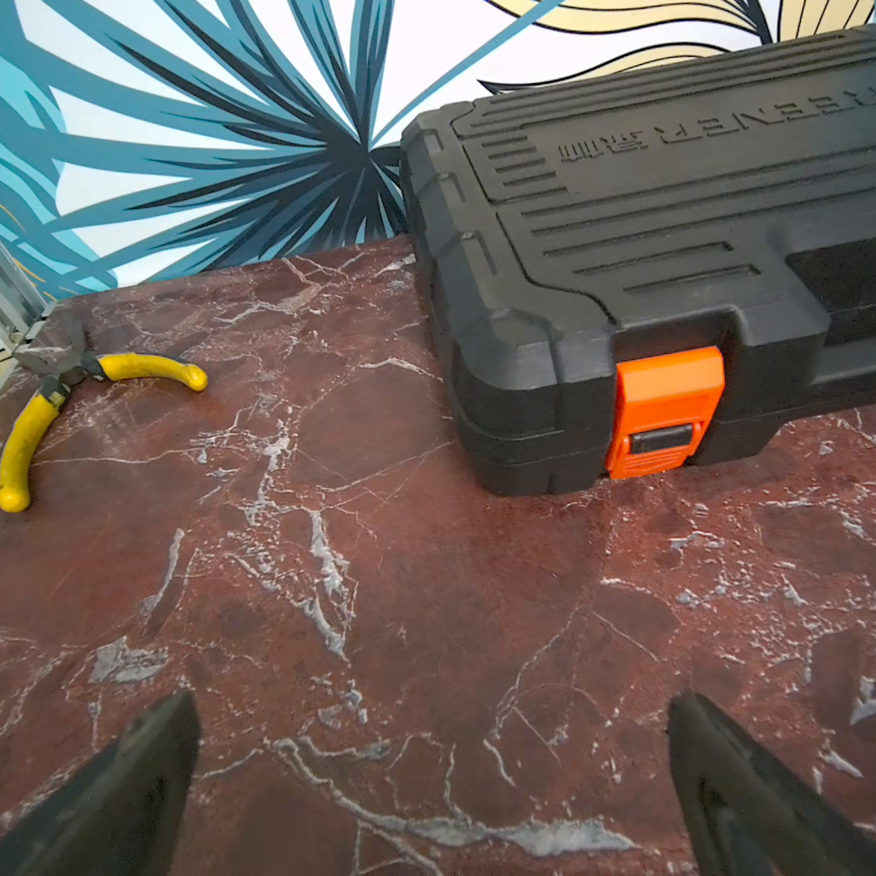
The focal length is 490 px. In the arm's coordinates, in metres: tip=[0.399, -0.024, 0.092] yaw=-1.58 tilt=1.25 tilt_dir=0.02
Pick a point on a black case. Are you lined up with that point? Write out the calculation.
Black case: at (850, 205)
Where the gripper would land if it went straight down: (453, 806)
Error right in the picture ≈ 0.174 m
Error up in the picture ≈ 0.172 m
Picture right, in the arm's axes = (cos(yaw), sin(yaw)) = (cos(-1.58), sin(-1.58)) = (-0.009, -1.000)
Picture up, in the arm's axes = (-sin(yaw), cos(yaw)) = (1.000, -0.009)
Move = error right × picture right + error up × picture up = 0.174 × (-0.009, -1.000) + 0.172 × (1.000, -0.009) = (0.170, -0.176) m
New position = tip + move = (0.399, -0.024) + (0.170, -0.176) = (0.569, -0.200) m
Length of the move = √(0.170² + (-0.176)²) = 0.245 m
Lined up (within 0.02 m)? 0.245 ≥ 0.02, so no
